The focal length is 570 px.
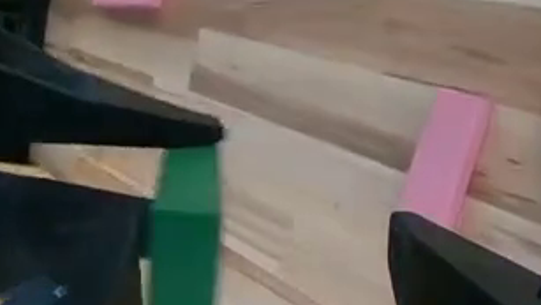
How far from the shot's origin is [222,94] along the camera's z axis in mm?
374

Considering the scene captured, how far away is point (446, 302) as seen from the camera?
0.085 m

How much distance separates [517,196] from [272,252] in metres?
0.149

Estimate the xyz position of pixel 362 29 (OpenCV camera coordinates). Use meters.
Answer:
(0.048, -0.065, 0.302)

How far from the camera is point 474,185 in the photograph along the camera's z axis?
264 mm

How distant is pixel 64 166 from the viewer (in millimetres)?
516

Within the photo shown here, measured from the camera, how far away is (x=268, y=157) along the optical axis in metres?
0.348

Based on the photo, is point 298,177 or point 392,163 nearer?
point 392,163

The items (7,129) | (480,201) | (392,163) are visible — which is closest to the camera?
(7,129)

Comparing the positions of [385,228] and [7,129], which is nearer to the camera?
[7,129]

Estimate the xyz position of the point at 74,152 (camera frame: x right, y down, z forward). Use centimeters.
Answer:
(-17.4, 0.0, 50.3)

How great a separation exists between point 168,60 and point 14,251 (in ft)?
0.947

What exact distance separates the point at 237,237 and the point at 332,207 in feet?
0.256

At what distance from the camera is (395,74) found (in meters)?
0.290

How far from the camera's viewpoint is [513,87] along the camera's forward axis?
0.252 m

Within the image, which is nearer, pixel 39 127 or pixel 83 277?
pixel 83 277

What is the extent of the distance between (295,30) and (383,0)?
0.059 metres

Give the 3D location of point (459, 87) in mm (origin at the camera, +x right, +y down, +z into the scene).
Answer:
(87, -30, 268)

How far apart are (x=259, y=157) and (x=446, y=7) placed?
141 mm

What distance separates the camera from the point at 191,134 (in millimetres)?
153

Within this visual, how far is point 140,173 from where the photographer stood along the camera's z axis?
1.437 ft

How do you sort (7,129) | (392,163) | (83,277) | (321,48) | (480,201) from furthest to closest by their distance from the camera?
(321,48), (392,163), (480,201), (7,129), (83,277)

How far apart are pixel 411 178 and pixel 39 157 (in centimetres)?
40.3
